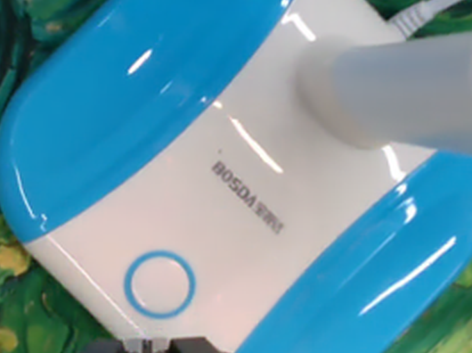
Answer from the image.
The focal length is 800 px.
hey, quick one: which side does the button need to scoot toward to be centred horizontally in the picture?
right

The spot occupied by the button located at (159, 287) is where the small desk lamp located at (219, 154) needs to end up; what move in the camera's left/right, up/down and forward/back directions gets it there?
left 0.9 inches; down 2.0 inches; forward 0.1 inches

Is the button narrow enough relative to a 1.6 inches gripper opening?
yes

